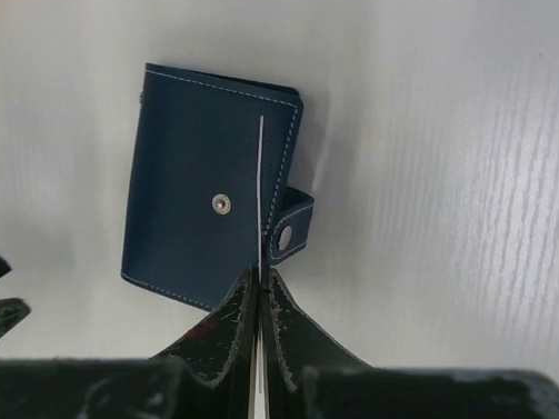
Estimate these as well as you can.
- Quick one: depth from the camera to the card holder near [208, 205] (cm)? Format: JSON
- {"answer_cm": 18.7}
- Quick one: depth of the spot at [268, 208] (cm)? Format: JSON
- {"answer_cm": 17.8}
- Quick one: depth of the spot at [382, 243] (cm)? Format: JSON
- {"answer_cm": 19.0}
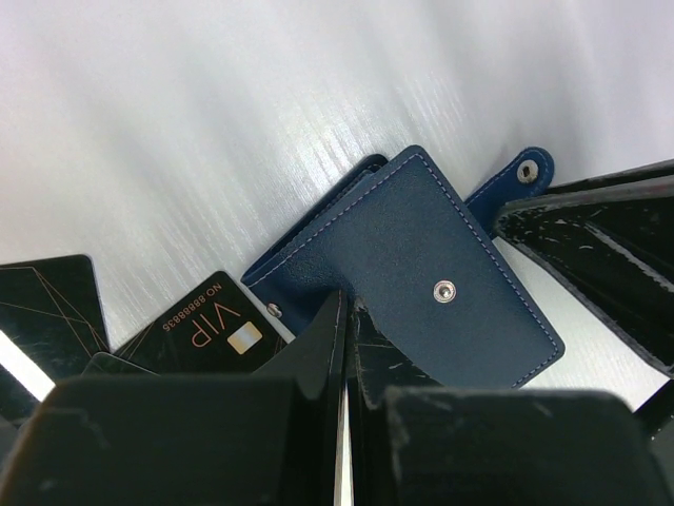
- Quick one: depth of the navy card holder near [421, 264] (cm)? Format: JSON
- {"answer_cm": 15.6}
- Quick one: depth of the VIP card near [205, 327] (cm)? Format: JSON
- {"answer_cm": 15.0}
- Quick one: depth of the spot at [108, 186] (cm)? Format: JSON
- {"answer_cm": 13.5}
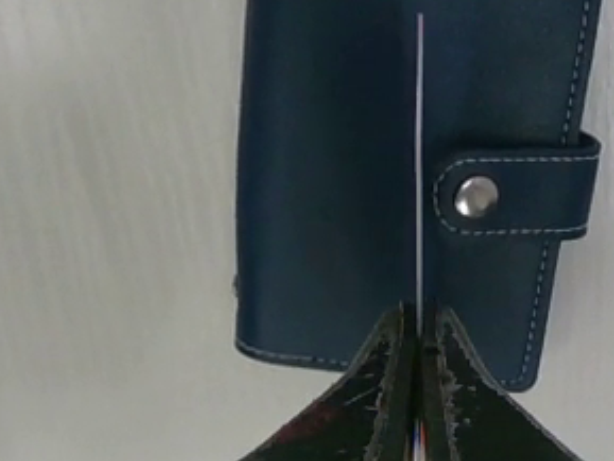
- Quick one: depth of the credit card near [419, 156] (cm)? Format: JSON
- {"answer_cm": 18.1}
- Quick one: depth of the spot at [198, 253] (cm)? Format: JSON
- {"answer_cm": 22.1}
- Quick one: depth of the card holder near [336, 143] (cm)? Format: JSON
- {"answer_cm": 18.5}
